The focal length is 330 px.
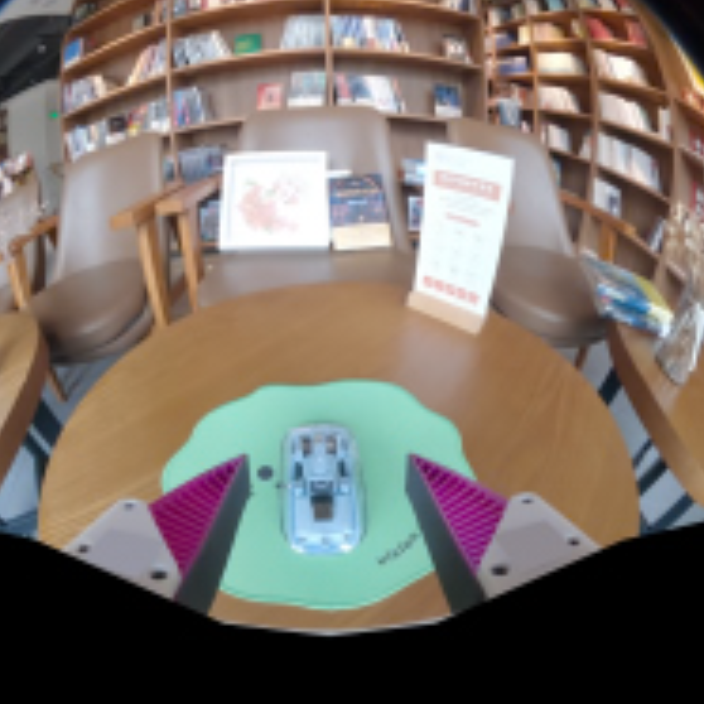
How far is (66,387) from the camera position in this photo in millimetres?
924

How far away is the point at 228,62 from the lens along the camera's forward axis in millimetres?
1151

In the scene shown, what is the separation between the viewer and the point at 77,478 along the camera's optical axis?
209 millimetres

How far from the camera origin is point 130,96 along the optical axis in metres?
1.218

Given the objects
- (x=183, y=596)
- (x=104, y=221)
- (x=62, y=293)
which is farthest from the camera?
(x=104, y=221)

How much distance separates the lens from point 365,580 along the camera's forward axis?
185 mm

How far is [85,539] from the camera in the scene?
0.198 ft

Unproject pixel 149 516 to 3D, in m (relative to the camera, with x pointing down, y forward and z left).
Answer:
(0.057, 0.085, 0.067)

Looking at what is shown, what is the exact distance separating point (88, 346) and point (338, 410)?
0.648 m

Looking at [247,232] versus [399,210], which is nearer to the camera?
[247,232]

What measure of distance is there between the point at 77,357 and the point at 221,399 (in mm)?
580

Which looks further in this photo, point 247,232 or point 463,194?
point 247,232

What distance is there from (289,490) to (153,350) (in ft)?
0.865

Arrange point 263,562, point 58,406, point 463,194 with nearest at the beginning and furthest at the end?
point 263,562 → point 463,194 → point 58,406

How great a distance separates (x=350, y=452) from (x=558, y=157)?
3.238 meters

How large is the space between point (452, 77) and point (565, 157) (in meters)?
1.405

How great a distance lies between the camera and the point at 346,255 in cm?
82.0

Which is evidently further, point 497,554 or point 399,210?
point 399,210

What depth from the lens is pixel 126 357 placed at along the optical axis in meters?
0.345

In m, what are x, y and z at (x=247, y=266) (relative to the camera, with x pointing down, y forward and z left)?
(-0.209, 0.769, 0.254)

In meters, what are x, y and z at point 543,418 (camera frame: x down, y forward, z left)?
(0.070, 0.298, -0.199)

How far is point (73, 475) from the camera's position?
0.690 feet

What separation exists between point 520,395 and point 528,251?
809 mm
